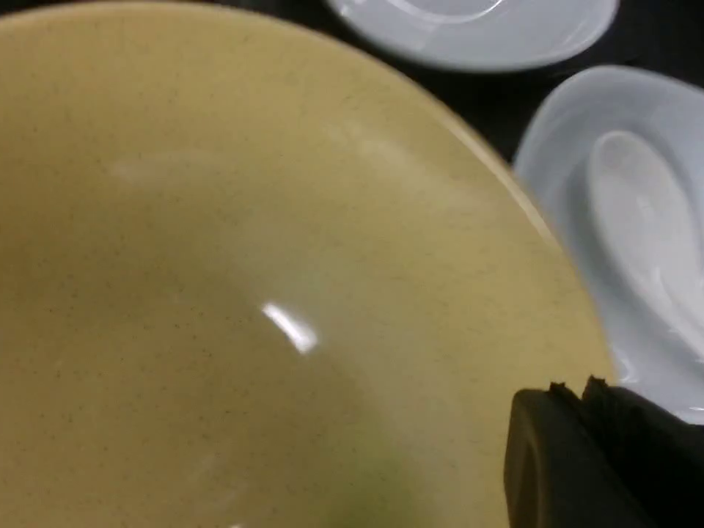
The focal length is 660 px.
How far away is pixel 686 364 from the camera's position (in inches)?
11.43

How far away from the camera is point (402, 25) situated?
282 millimetres

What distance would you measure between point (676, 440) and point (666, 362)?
20.8cm

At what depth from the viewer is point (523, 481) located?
11.0 centimetres

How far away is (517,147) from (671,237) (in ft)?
0.240

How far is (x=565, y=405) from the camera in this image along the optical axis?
11.0cm

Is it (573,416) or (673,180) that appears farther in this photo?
(673,180)

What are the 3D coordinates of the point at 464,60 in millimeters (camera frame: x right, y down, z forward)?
(47, -85, 282)

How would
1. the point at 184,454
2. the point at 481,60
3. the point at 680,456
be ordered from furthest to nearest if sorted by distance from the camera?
1. the point at 481,60
2. the point at 184,454
3. the point at 680,456

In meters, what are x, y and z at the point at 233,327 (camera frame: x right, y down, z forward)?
(-0.042, 0.023, 0.235)

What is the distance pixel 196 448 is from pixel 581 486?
16.1 centimetres

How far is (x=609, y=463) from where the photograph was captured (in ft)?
0.325

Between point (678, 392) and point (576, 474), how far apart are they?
22.0 cm

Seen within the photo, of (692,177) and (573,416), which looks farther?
(692,177)

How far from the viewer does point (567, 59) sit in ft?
0.989

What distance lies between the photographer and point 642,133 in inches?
11.74

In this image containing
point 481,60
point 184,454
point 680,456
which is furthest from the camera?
point 481,60

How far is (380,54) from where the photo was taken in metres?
0.275

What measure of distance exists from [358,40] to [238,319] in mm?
125

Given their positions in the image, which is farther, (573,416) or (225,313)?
(225,313)

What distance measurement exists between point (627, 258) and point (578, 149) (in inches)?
1.98

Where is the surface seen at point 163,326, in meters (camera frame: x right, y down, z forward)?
(-0.066, 0.022, 0.229)

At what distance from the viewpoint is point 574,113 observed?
0.292m
